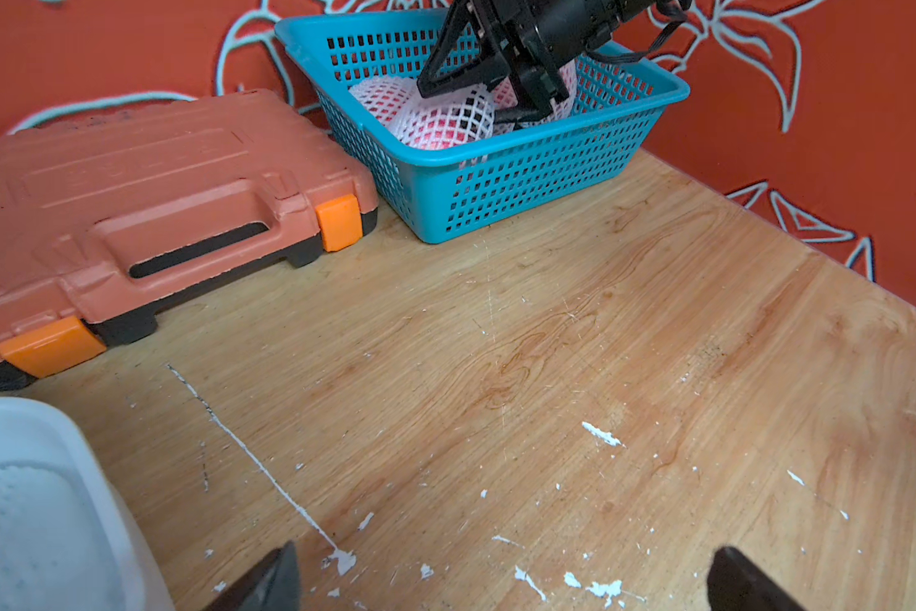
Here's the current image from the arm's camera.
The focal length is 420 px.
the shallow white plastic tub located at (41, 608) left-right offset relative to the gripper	left 0.21 m
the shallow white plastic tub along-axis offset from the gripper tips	0.05 m
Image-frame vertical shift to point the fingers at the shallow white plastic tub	down
